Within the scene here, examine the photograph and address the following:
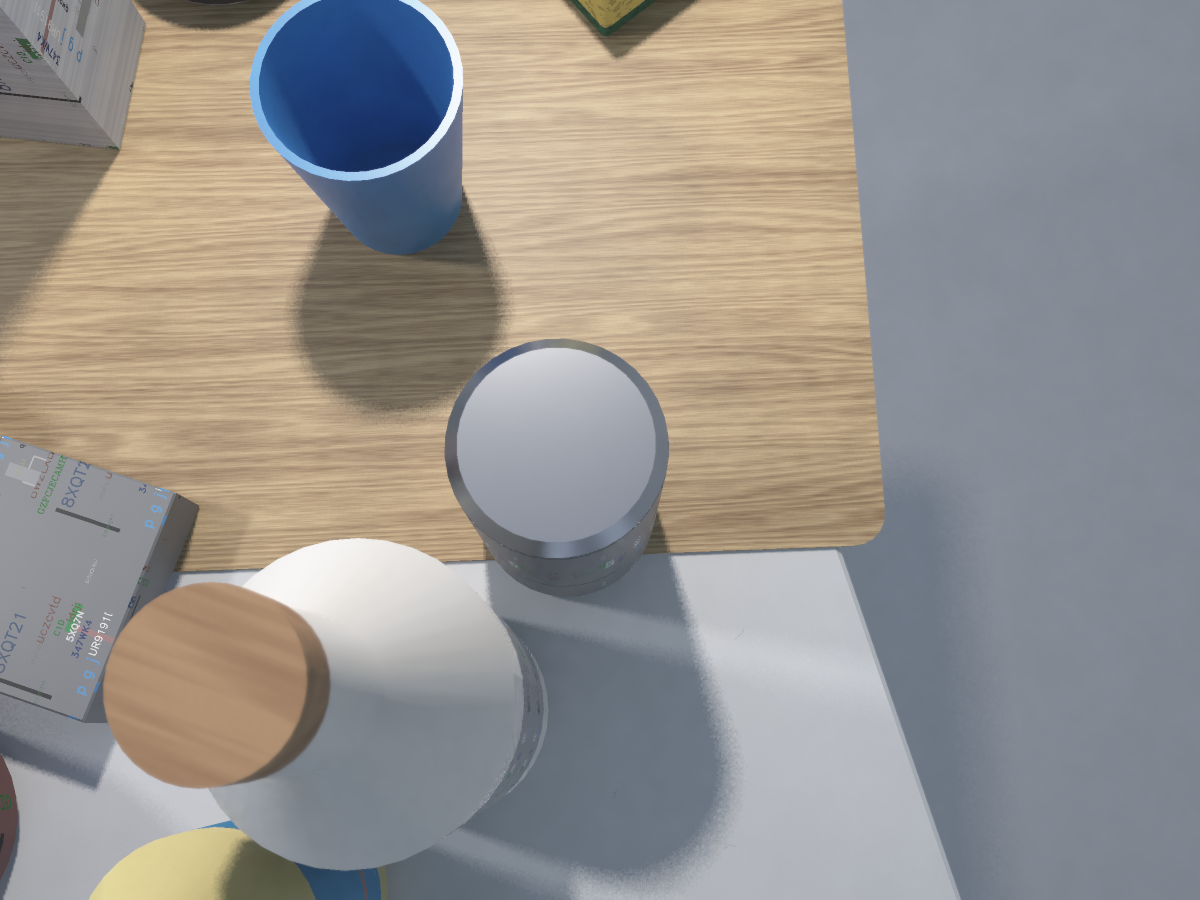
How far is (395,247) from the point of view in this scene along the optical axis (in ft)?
1.681

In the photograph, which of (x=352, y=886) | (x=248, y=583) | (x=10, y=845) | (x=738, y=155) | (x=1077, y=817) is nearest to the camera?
(x=248, y=583)

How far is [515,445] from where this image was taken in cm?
38.2

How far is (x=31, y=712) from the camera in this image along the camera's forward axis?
48.9 centimetres

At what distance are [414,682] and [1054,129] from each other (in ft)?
4.779

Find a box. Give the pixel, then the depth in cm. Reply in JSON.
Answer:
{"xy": [76, 572], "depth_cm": 46.9}

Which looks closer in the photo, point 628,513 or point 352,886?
point 628,513

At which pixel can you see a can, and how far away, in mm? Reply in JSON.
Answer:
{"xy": [559, 463], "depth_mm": 381}

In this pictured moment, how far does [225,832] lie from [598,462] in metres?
0.145

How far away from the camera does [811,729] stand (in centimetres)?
48.6

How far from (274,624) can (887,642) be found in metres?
1.286

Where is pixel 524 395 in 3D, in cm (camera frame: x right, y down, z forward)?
(-2.2, -1.6, 38.6)

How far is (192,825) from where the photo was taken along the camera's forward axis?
480 mm

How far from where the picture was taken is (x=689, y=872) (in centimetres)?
47.6

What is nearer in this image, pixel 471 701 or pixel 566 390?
pixel 471 701

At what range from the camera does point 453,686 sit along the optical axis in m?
0.281

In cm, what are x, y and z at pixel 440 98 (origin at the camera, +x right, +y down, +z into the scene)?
(-5.8, -12.8, 48.0)

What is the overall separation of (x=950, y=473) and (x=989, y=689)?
0.237m

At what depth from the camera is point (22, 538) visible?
18.56 inches
